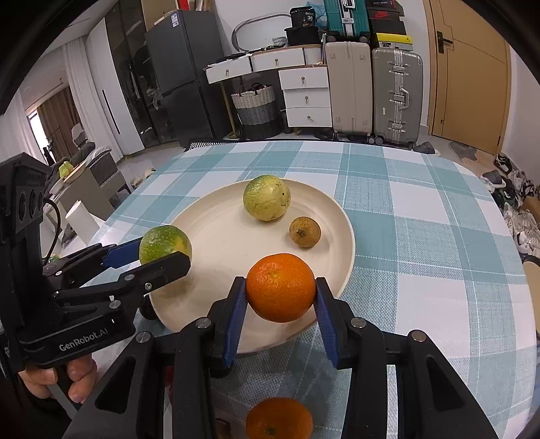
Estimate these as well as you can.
[request] Teleop here, how wide is the small brown fruit at 304,230 so I can set the jaws?
A. 1 inch
B. 3 inches
C. 2 inches
[reply] A
[request] So how far away from us is the small brown fruit at 304,230 in this picture?
A. 17 inches
B. 5 inches
C. 7 inches
D. 11 inches
[reply] C
[request] Distance of the cream plate at 227,239 relative to the small brown fruit at 304,230?
A. 3 inches
B. 2 inches
[reply] A
[request] What depth does the camera see the cream plate at 227,239 at?
A. 28 inches
B. 16 inches
C. 9 inches
D. 51 inches
[reply] C
